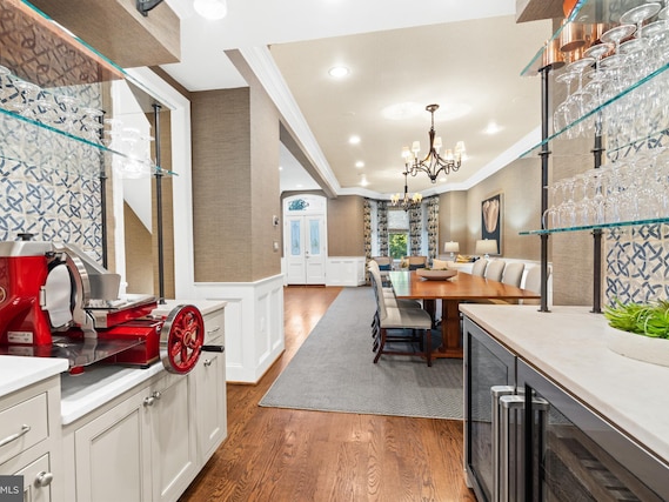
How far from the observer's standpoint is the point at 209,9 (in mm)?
1421

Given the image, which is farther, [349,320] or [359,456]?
[349,320]

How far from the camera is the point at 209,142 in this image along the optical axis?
2.81 m

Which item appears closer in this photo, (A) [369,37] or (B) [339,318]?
(A) [369,37]

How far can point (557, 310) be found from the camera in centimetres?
151

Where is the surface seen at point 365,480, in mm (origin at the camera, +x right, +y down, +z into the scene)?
(153, 1179, 1731)

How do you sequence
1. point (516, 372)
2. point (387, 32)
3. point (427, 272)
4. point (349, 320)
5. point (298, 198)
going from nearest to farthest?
point (516, 372) → point (387, 32) → point (427, 272) → point (349, 320) → point (298, 198)

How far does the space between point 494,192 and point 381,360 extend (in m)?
5.27

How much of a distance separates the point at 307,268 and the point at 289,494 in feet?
27.3

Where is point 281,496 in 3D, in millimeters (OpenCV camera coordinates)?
(-259, 1185, 1604)

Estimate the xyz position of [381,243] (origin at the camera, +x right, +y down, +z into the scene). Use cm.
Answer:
(143, -22, 1045)

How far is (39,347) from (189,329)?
0.47 meters

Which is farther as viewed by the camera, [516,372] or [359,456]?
[359,456]

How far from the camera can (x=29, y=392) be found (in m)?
0.76

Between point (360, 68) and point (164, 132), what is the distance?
1.86m

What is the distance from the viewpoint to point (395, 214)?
10.6m

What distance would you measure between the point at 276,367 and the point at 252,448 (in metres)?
1.28

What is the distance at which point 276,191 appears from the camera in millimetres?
3668

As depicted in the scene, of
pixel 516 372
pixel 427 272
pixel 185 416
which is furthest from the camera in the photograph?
pixel 427 272

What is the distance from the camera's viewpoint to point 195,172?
2.84 meters

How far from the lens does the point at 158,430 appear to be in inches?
49.2

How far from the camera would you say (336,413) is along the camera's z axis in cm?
238

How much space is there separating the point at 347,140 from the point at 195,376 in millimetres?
4548
